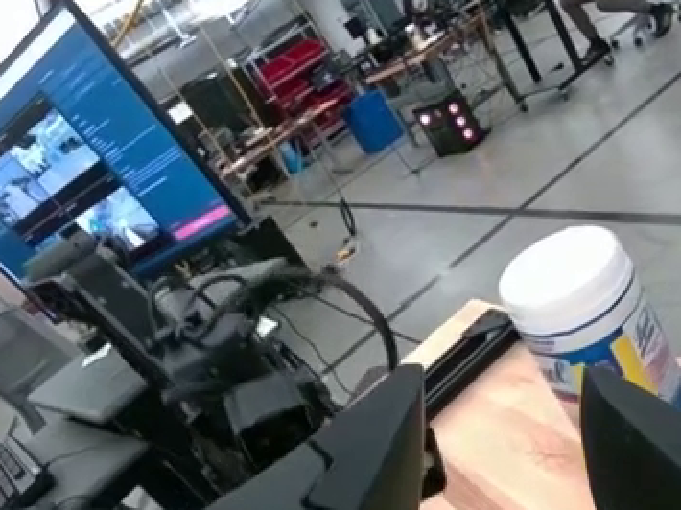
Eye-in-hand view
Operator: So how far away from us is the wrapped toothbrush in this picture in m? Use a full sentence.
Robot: I don't see the wrapped toothbrush anywhere in the frame.
Operator: Report the depth value at the white Lysol wipes canister. Give it in m. Tell me briefly.
Robot: About 0.45m from the camera.
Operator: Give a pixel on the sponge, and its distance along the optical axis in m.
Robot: I can't see the sponge here.
Operator: What is the depth value of the point at (284,83) in m? Tell me briefly.
Robot: The point at (284,83) sits about 6.02m away.
